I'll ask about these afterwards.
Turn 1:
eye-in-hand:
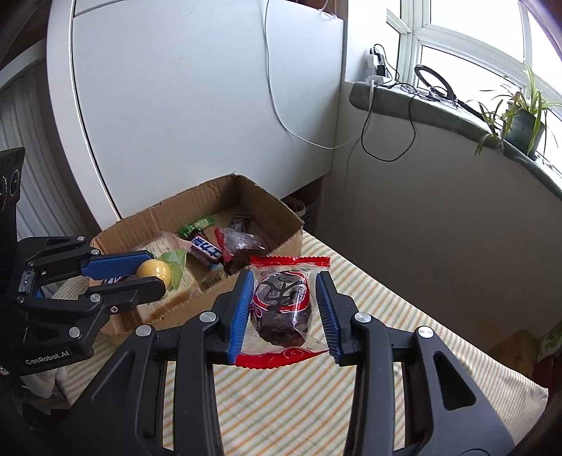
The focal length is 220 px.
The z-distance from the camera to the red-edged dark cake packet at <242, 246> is 10 inches.
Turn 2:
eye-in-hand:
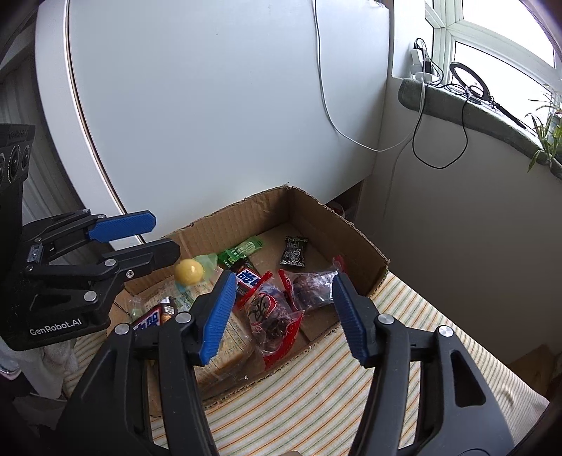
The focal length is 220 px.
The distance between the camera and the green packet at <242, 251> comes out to 10 inches.
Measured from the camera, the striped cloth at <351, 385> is 6 inches away.
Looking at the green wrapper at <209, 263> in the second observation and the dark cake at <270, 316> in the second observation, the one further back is the green wrapper.
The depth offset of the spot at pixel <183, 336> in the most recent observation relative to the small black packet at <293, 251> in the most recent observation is -7 inches.
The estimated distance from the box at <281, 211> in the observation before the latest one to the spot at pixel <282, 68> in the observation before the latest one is 13 inches.
